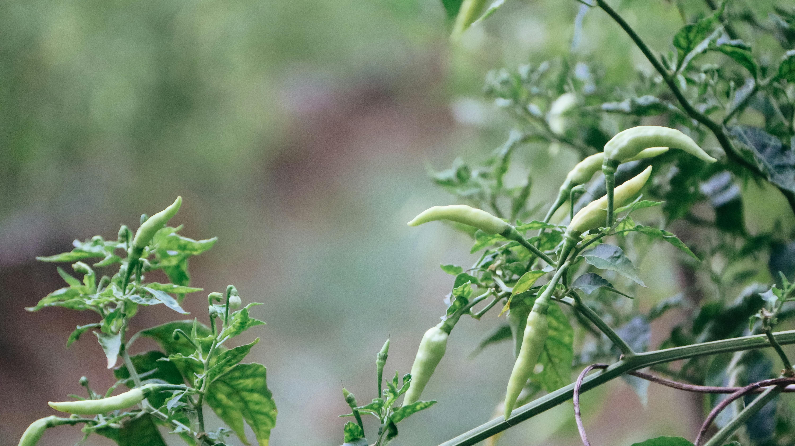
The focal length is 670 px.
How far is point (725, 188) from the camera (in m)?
0.442
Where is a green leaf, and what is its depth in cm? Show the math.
Location: (556, 351)
Opposite edges: (552, 391), (560, 307)
Span in the image = sqrt((560 - 552)**2 + (391 - 307)**2) = 84 px
Real span ~ 4.2 cm
Distance = focal length * real span / span in the image = 670 * 4.2 / 84 = 33.5 cm
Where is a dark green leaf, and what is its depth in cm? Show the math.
Location: (661, 237)
Opposite edges: (599, 245), (698, 258)
Span in the image = sqrt((698 - 599)**2 + (258 - 245)**2) = 100 px
Real span ~ 3.8 cm
Distance = focal length * real span / span in the image = 670 * 3.8 / 100 = 25.5 cm
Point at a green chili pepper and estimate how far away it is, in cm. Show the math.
Location: (588, 172)
Opposite edges: (544, 217), (666, 147)
Span in the image = sqrt((666 - 544)**2 + (217 - 147)**2) = 141 px
Real span ~ 6.2 cm
Distance = focal length * real span / span in the image = 670 * 6.2 / 141 = 29.5 cm
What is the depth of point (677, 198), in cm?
41.8
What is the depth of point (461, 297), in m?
0.279
